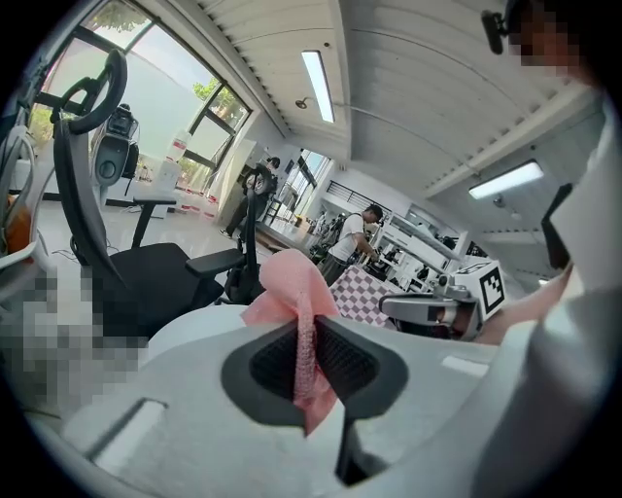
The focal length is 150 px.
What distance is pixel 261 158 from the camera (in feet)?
9.187

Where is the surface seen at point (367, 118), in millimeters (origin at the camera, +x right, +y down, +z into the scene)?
(930, -2040, 1820)

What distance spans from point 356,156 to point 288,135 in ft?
6.374

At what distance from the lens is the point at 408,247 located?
8.639 ft

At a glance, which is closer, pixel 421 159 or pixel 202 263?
pixel 202 263

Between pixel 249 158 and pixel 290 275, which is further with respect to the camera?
pixel 249 158

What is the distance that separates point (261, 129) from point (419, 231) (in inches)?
158.56

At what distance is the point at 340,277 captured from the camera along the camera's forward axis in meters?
1.580

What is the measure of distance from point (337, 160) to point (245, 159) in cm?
208.4

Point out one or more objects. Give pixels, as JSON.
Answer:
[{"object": "pink cloth", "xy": [293, 293]}]

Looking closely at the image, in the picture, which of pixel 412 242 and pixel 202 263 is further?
pixel 412 242

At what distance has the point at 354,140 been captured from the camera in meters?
2.505

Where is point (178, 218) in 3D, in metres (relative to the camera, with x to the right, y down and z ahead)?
(-2.178, -0.451, 1.937)

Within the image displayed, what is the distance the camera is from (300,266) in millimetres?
119

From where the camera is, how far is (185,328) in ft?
0.757

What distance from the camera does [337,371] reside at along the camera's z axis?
7.3 cm

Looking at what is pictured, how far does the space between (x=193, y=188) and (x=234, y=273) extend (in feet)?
9.312

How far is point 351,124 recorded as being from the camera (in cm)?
195.4
